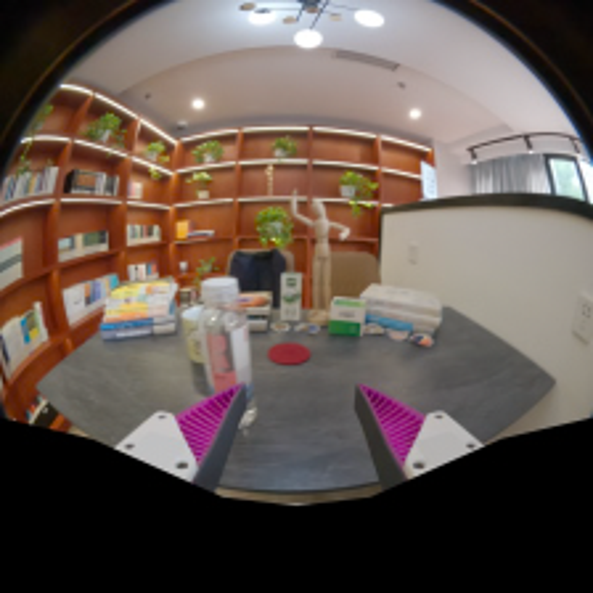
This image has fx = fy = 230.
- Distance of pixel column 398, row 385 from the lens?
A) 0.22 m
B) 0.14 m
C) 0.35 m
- C
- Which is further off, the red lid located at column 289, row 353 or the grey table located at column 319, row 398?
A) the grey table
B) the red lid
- B
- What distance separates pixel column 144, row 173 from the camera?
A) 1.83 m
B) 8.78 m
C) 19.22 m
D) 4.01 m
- A
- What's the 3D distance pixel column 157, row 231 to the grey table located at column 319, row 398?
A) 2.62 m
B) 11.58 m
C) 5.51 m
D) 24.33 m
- A
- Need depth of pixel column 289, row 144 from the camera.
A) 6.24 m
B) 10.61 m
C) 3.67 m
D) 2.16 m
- D
